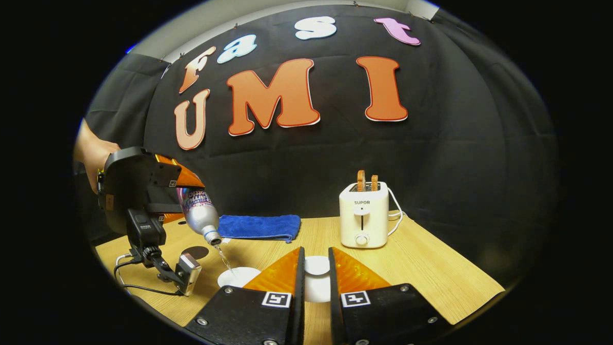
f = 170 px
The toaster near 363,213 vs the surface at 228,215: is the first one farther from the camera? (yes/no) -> no
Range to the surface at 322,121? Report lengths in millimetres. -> around 529 millimetres
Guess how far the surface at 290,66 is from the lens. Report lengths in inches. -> around 19.4 inches
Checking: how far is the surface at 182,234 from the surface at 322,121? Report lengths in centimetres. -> around 72.6 centimetres
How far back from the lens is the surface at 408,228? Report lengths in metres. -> around 0.405 metres
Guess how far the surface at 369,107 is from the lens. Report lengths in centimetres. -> around 48.3 centimetres
